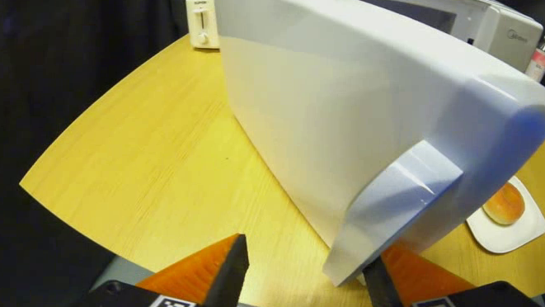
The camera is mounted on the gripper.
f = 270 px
The estimated depth of the spot at (96, 34) from the camera is 55.8 cm.
Relative to the camera, the spot at (279, 280) sits at a depth of 23.3 cm.
From the viewpoint, the spot at (298, 293) is farther than the spot at (432, 40) by approximately 14.9 cm.
From the lens, the spot at (434, 99) is about 7.4 cm away.
Along the camera's viewing axis, the spot at (481, 147) is 6.4 cm out.
The photo places the spot at (463, 253) at a depth of 22.4 cm.
The segment joining the spot at (279, 280) and the spot at (463, 253) has a length of 20.9 cm.
